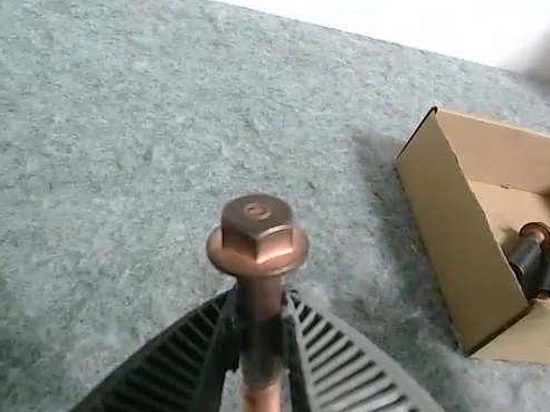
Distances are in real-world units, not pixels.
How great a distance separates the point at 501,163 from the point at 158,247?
24.7 cm

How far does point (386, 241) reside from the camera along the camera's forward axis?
0.942 feet

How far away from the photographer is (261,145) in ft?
1.015

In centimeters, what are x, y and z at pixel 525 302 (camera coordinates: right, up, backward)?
(11.0, -4.2, -22.0)

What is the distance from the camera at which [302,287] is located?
0.799 feet

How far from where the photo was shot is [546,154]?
1.149 ft

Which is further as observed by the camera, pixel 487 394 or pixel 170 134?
pixel 170 134

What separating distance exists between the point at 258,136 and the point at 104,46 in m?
0.114

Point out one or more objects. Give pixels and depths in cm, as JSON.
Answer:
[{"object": "copper-coloured bolt", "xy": [256, 245], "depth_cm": 10.4}]

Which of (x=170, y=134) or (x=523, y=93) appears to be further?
(x=523, y=93)

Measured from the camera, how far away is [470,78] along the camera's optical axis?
1.603 feet

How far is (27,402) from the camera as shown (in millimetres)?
170

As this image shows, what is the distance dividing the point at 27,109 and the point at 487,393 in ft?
0.884

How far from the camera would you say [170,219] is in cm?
24.6

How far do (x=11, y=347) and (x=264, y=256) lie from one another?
4.94 inches

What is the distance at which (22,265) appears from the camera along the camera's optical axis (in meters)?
0.204

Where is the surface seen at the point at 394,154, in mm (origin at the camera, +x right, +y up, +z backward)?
(83, 36, -353)

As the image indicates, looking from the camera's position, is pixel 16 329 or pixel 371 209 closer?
pixel 16 329
